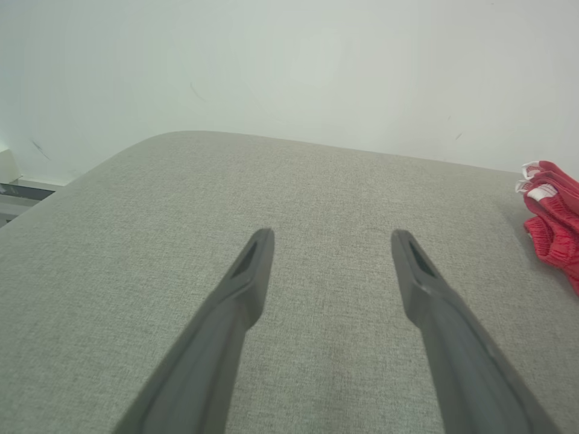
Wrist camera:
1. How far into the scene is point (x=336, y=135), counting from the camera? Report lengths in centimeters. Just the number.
65.3
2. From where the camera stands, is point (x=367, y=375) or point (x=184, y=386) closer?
point (x=184, y=386)
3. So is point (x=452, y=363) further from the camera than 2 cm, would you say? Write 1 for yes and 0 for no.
1
